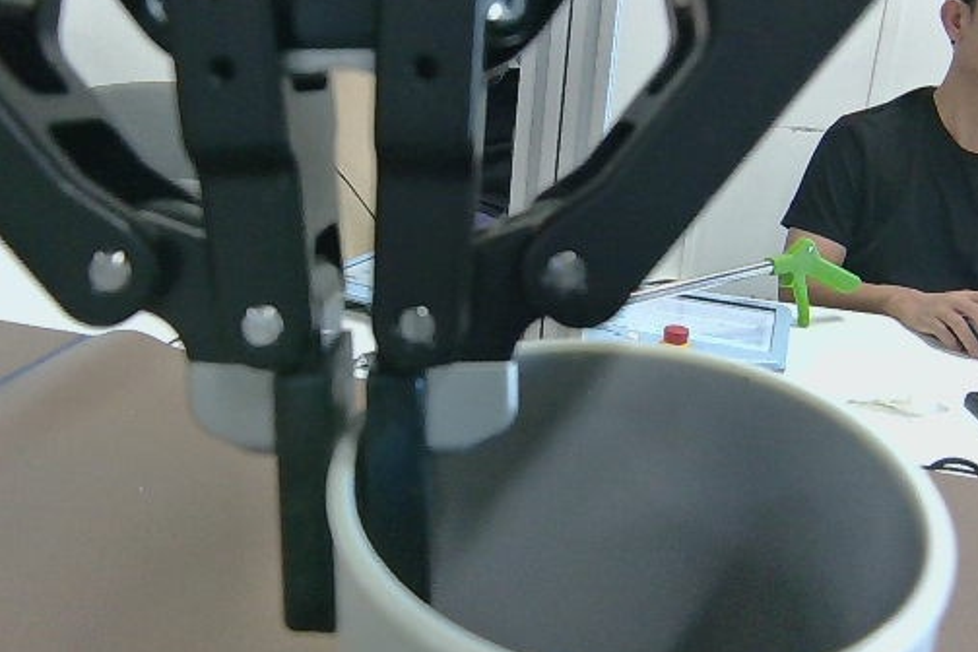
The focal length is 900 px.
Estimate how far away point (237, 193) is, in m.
0.10
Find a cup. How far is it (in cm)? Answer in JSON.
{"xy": [685, 550], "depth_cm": 15.8}
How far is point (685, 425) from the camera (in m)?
0.15
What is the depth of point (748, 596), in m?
0.15
